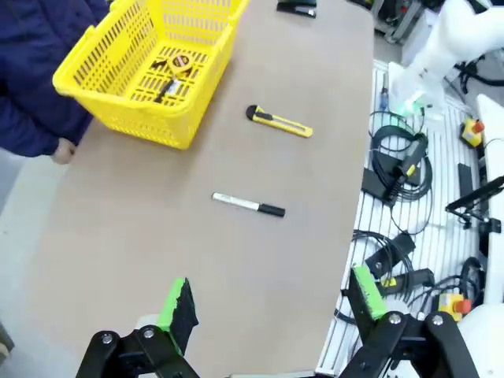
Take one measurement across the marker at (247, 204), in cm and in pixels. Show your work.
Actual size ~ 13.7 cm
Edges: (211, 195), (284, 213)
Size in pixels = sqrt((284 - 211)**2 + (213 - 195)**2) = 75 px
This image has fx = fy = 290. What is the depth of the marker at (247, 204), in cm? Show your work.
Depth = focal length * actual size / size in pixels = 290 * 13.7 / 75 = 53.0 cm
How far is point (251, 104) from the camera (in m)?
0.60
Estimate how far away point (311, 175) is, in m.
0.56
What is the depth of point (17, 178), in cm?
139.1
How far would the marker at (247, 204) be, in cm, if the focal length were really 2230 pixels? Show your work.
Depth = focal length * actual size / size in pixels = 2230 * 13.7 / 75 = 407.3 cm
